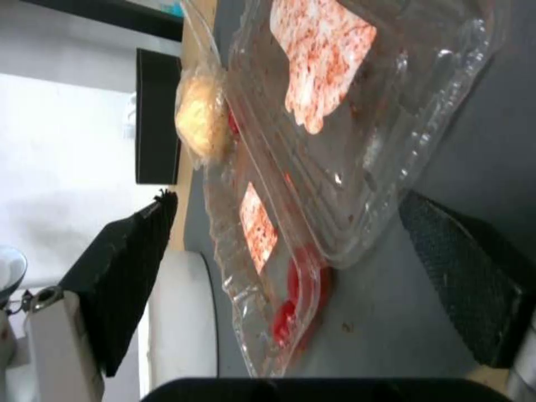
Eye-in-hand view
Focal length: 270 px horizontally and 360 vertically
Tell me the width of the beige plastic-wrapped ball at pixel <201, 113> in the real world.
Something like 5.9 cm.
